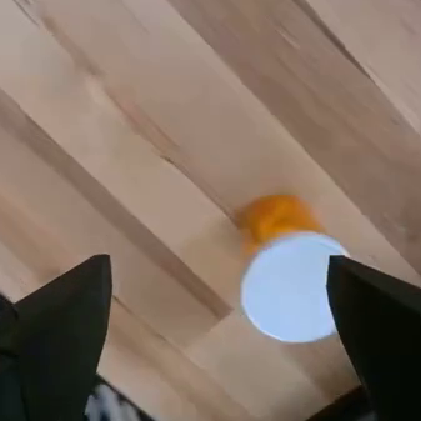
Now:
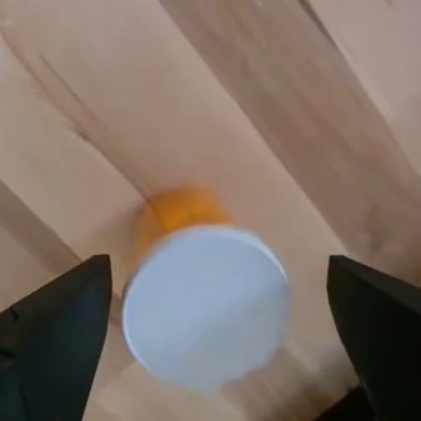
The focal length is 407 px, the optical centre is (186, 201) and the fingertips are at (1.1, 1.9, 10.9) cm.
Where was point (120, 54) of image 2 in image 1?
[190, 96]
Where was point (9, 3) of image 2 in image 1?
[110, 67]
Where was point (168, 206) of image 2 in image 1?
[257, 214]
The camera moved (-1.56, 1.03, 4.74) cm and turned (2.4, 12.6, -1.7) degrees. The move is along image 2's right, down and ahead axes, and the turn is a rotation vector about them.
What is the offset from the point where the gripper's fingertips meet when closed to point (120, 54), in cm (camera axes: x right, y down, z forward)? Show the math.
In image 1: (190, 96)
Lens distortion: small
Without the rotation = (190, 96) rotated by (-2.4, -12.6, 1.7) degrees = (103, 111)
Parallax in y = 111 - 54 = 57 px
Pixels from centre = 111 - 201 = -90 px
Depth = (focal length · move down - pixels from centre · move ahead) / parallax = (407 · 1.03 - (-90) · 4.74) / 57 = (419.21 - (-426.6)) / 57 = 845.81 / 57 = 14.8 cm
Right of the camera = (x - centre x) · depth / focal length = (120 - 186) · 14.8 / 407 = -2.4 cm
Down from the camera = (y - centre y) · depth / focal length = (54 - 201) · 14.8 / 407 = -5.3 cm
From the fingertips = (right, down, depth) - fingertips = (-2.4, -5.3, 14.8) - (1.1, 1.9, 10.9) = (-3.5, -7.2, 3.9) cm
Would the fingertips close on that exact spot? no
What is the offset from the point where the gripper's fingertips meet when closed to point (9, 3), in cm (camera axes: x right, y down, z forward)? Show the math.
In image 1: (110, 67)
Lens distortion: small
Without the rotation = (110, 67) rotated by (-2.4, -12.6, 1.7) degrees = (18, 74)
Parallax in y = 74 - 3 = 71 px
Pixels from centre = 74 - 201 = -127 px
Depth = (focal length · move down - pixels from centre · move ahead) / parallax = (407 · 1.03 - (-127) · 4.74) / 71 = (419.21 - (-601.98)) / 71 = 1021.19 / 71 = 14.4 cm
Right of the camera ≈ -6.4 cm
Down from the camera ≈ -7.1 cm
From the fingertips = (right, down, depth) - fingertips = (-6.4, -7.1, 14.4) - (1.1, 1.9, 10.9) = (-7.5, -9.0, 3.5) cm
Would the fingertips close on that exact spot? no
